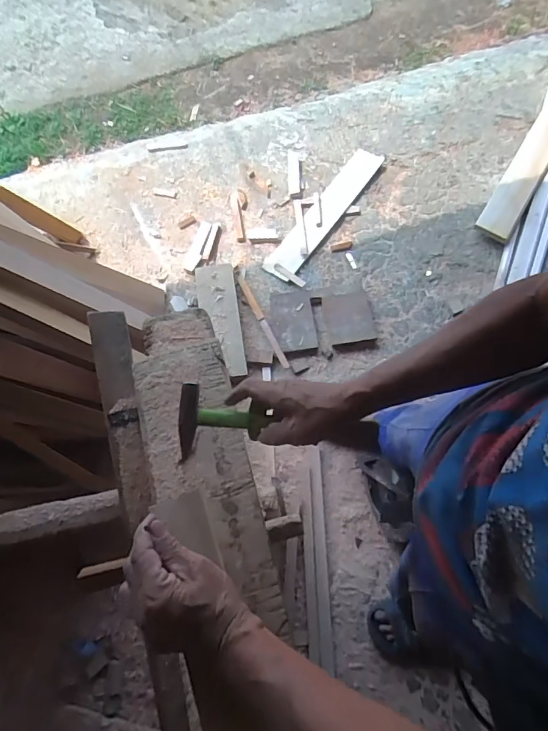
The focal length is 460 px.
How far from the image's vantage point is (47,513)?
29.61 inches

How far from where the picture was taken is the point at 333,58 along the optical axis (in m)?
1.921

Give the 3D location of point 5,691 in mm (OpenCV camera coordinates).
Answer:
(-598, 725, 1114)

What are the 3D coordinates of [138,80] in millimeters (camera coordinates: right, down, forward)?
(-589, -1233, 1933)

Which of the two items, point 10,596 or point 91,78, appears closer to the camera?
point 10,596

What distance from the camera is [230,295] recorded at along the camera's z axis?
1.444 m

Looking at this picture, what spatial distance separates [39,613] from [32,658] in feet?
0.308

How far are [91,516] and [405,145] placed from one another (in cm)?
157.3

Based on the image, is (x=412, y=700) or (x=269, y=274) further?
(x=269, y=274)

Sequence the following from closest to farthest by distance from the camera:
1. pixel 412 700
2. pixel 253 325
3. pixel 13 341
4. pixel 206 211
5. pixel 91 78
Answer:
1. pixel 13 341
2. pixel 412 700
3. pixel 253 325
4. pixel 206 211
5. pixel 91 78

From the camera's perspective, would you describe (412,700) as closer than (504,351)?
No

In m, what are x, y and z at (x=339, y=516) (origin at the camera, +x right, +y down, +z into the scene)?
(0.179, 0.403, 1.285)

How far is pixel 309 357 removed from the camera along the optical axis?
55.59 inches

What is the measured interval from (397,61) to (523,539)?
2164mm

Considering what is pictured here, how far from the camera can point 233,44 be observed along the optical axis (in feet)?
6.329

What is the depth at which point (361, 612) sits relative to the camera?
1.204m

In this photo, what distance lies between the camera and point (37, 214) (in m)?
1.343

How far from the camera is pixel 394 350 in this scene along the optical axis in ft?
4.663

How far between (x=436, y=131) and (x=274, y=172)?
632 mm

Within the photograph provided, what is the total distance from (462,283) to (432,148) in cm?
55.1

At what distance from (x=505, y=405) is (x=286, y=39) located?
7.008 ft

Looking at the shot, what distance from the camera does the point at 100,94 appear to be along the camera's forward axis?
190.2cm

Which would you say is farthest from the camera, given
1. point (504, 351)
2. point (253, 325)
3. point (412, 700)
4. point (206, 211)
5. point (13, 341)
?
point (206, 211)
